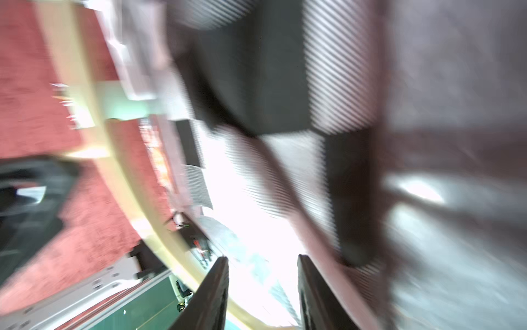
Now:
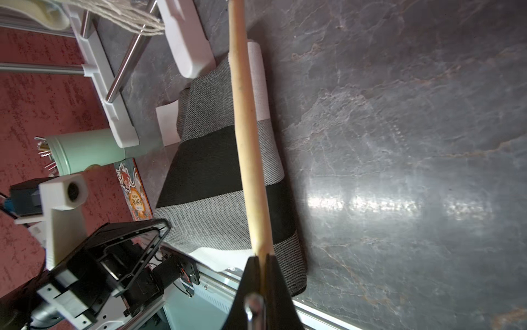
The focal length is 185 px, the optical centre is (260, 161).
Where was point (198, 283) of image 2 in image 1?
[210, 260]
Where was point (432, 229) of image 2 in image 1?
out of view
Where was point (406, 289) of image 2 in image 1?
out of view
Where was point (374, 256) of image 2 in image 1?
out of view
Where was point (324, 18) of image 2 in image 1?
out of view
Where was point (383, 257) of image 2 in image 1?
out of view
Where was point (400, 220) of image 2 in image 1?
out of view
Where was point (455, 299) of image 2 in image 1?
out of view
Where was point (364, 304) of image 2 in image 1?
out of view
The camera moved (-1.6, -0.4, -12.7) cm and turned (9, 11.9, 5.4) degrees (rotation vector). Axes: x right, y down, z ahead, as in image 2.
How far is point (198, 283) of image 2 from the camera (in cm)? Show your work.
In image 1: (210, 260)
Lens distortion: small, but non-square pixels can throw off triangulation
Estimated depth: about 51.4 cm
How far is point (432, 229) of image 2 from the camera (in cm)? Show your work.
In image 1: out of view, so can't triangulate
Estimated depth: about 17.1 cm
